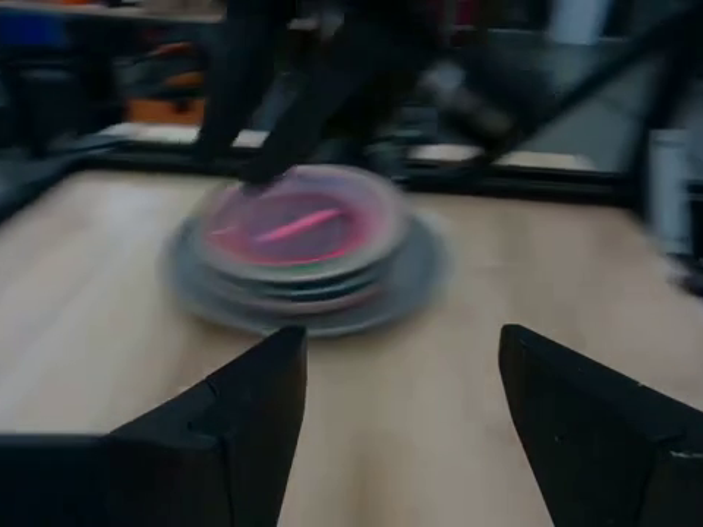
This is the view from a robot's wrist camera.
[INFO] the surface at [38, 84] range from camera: 261.3 centimeters
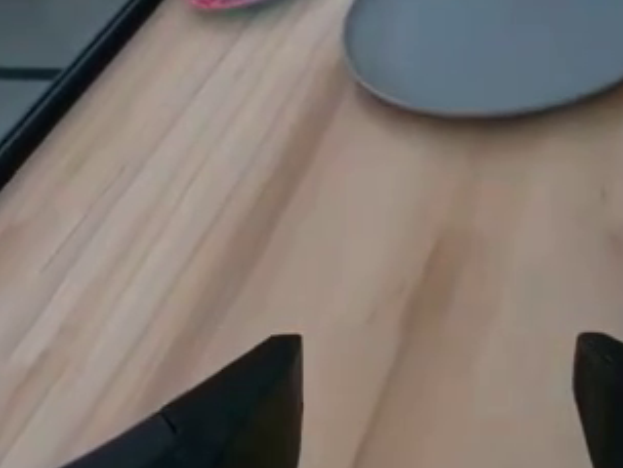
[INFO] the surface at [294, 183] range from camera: 46.9 centimeters
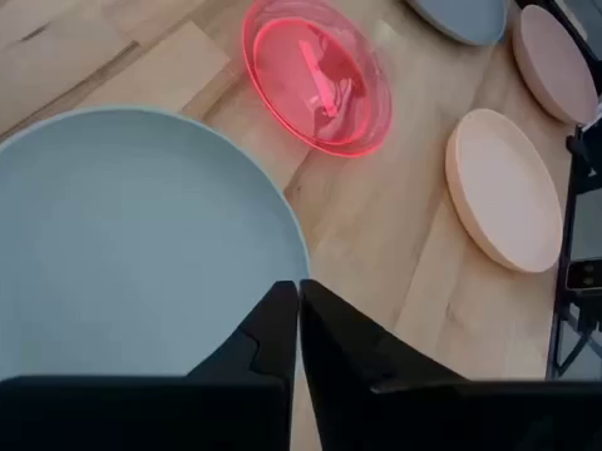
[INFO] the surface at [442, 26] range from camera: 49.0 centimeters
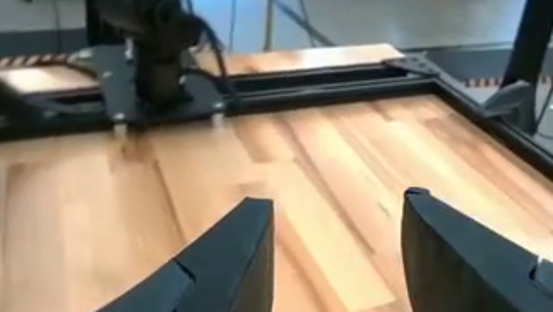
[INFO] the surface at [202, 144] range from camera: 59.1 centimeters
